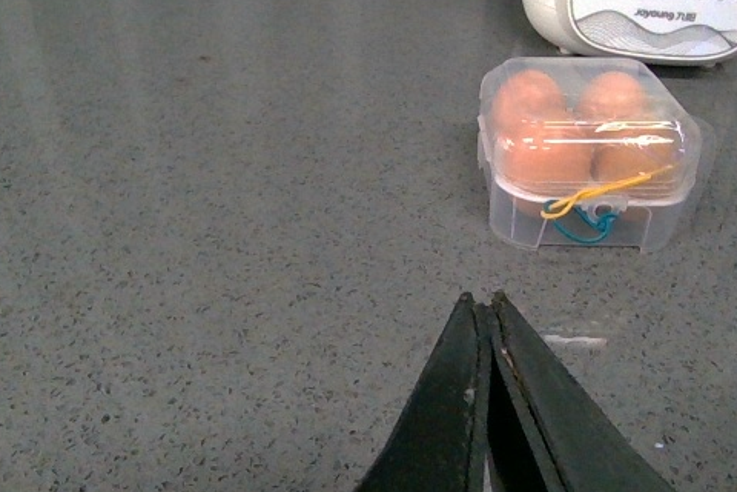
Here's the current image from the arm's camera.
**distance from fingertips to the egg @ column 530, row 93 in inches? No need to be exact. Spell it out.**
nine inches

